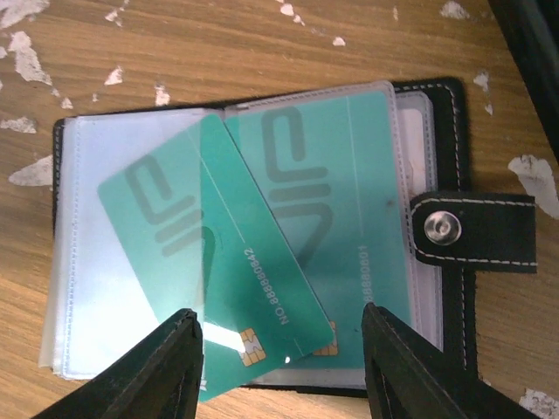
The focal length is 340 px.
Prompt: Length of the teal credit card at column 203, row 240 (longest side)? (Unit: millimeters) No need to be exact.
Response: 85 mm

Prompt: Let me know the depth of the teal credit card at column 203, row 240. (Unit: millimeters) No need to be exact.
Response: 117 mm

